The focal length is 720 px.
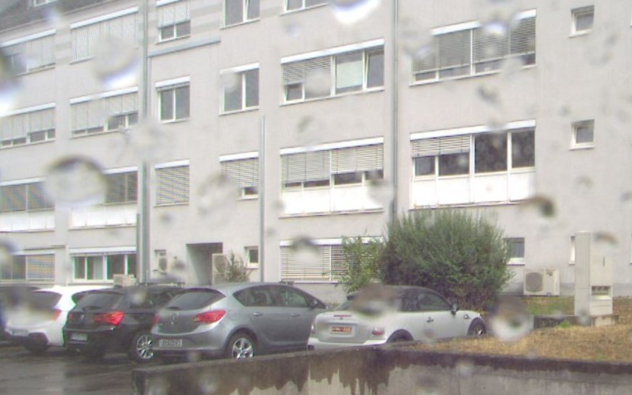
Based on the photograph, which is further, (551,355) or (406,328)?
(406,328)

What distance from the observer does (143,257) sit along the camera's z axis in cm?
2979

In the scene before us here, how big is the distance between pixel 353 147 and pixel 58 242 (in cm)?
1565

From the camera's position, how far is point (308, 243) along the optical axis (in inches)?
976

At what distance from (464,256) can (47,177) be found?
929 inches

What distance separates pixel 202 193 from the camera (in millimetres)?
28105

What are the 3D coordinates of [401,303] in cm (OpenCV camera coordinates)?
(136, 160, 1117)

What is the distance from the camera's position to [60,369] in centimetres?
1335

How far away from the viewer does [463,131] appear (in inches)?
849

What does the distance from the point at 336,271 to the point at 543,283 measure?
7546mm

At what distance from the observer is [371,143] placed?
930 inches

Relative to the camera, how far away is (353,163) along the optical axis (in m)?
24.0

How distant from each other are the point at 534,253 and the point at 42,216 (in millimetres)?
23259

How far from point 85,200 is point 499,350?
26.7 m

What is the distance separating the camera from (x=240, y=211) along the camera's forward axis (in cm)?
2684

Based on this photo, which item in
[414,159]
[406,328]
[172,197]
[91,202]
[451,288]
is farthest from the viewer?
[91,202]

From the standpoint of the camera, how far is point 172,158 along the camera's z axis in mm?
29240

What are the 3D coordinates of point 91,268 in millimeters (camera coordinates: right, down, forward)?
(-9773, 3104, 33784)

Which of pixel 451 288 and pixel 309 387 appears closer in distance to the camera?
pixel 309 387

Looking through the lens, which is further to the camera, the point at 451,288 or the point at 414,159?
the point at 414,159

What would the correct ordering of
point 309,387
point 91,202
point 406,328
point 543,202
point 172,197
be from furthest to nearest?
1. point 91,202
2. point 172,197
3. point 543,202
4. point 406,328
5. point 309,387

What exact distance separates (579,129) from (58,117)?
23.3 m

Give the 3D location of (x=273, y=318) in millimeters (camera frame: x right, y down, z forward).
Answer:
(-734, 2090, 13047)
